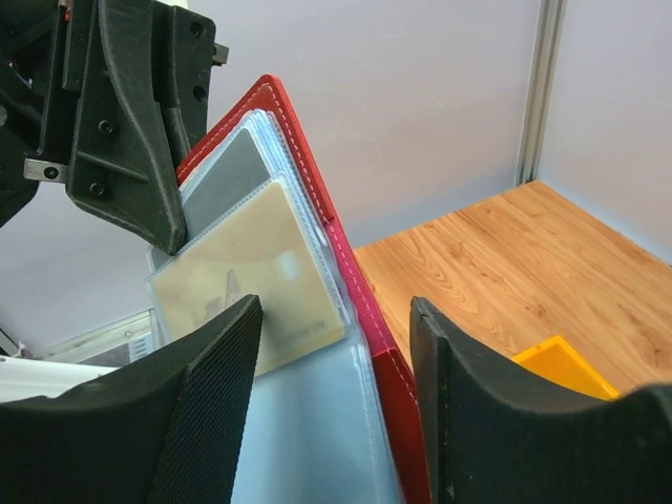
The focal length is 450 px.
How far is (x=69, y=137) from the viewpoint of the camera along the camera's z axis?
0.223 m

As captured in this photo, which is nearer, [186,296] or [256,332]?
[256,332]

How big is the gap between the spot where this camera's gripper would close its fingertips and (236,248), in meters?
0.040

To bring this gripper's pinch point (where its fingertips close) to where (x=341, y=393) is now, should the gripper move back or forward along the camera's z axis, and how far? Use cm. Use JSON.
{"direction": "back", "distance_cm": 1.9}

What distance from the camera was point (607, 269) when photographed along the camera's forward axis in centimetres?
72.9

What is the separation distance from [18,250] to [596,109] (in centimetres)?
94.4

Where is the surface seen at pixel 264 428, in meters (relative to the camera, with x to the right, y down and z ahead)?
(-0.023, 0.058, 0.149)

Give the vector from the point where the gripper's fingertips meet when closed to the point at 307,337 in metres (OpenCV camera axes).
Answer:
(-0.009, 0.007, -0.011)

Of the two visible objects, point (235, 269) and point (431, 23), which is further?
point (431, 23)

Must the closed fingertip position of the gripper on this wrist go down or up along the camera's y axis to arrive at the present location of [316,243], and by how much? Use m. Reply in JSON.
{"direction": "up", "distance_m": 0.021}

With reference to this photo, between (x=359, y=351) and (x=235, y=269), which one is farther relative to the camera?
(x=235, y=269)

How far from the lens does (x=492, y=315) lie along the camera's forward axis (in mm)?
693

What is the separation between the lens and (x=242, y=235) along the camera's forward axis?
155 millimetres

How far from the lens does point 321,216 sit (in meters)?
0.138

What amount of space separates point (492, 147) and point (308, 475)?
87.2 centimetres

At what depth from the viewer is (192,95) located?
8.46 inches

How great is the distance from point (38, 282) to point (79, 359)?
14.0cm

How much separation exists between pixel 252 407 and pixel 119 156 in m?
0.136

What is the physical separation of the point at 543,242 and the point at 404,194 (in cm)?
26.9

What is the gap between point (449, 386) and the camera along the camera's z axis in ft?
0.297

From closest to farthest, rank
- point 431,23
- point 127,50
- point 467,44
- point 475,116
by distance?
point 127,50
point 431,23
point 467,44
point 475,116

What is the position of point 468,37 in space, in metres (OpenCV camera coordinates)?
(0.221, -0.357, 0.736)

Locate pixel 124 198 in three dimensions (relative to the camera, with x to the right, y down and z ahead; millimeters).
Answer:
(-97, -24, 211)

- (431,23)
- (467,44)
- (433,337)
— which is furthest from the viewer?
(467,44)

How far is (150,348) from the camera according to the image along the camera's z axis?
73.7cm

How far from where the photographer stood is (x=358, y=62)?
69.0cm

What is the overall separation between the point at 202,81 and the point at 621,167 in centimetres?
77.5
